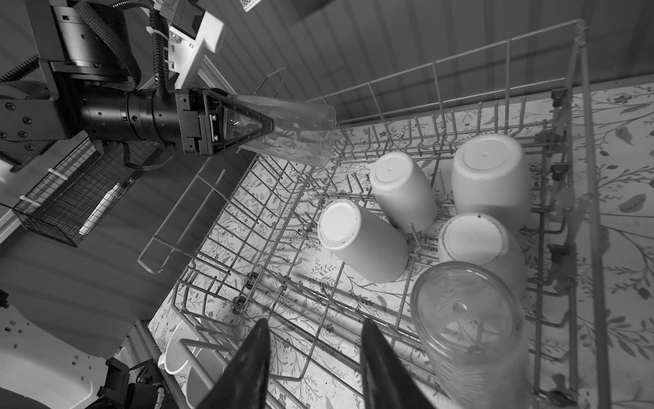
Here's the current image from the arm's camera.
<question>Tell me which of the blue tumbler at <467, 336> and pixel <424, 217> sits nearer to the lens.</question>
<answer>the blue tumbler at <467, 336></answer>
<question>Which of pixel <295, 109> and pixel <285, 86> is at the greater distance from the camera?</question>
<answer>pixel <285, 86></answer>
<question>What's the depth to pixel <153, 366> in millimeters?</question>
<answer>534 mm</answer>
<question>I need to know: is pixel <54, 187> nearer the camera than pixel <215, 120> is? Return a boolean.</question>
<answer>false</answer>
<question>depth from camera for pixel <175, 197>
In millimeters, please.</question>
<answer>764 mm</answer>
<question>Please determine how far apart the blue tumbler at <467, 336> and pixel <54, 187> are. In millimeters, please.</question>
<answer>812 mm</answer>
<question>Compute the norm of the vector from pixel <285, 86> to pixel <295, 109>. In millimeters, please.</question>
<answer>479 mm</answer>
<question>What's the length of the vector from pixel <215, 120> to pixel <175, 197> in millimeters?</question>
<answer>624 mm</answer>
